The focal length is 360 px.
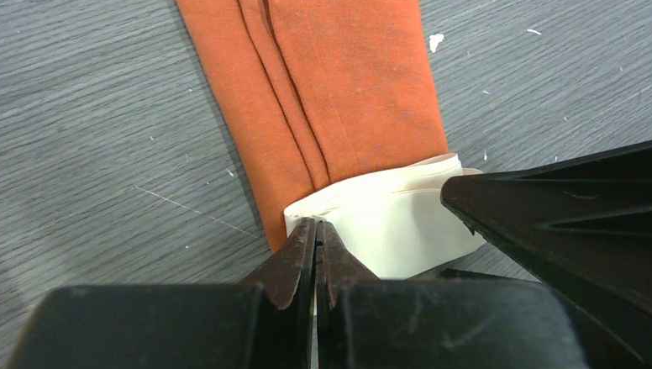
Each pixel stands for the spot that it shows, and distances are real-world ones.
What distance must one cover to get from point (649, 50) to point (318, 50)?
225 millimetres

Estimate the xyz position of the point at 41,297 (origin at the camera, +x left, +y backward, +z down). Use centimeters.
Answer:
(9.9, -12.2, 3.9)

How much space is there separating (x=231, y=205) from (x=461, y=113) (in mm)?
120

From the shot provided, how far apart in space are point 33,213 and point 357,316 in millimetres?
137

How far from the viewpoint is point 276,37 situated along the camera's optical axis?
5.62 inches

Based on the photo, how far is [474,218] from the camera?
11.9 centimetres

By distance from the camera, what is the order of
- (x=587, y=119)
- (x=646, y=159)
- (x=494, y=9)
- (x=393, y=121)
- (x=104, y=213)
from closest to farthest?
(x=646, y=159)
(x=104, y=213)
(x=393, y=121)
(x=494, y=9)
(x=587, y=119)

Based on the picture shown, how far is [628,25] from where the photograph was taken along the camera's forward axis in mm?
224

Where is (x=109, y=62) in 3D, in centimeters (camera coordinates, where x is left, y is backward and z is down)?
(7.9, -13.0, -4.4)

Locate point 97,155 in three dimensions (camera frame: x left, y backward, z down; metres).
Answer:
(0.082, -0.129, -0.010)

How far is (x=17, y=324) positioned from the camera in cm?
12.0

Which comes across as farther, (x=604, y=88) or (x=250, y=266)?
(x=604, y=88)

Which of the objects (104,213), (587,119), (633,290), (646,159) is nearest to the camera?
(633,290)

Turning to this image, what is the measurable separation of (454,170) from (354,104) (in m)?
0.050

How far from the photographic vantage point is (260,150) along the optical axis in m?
0.143

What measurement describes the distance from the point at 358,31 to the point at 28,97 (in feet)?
0.410

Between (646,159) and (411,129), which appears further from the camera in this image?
(411,129)

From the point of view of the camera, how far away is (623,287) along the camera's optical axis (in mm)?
83

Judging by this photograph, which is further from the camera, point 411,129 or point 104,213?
point 411,129

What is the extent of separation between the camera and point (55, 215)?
12.4cm

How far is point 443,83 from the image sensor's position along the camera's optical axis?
0.178 m

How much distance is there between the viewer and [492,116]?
0.188m

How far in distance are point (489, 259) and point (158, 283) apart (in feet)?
0.511
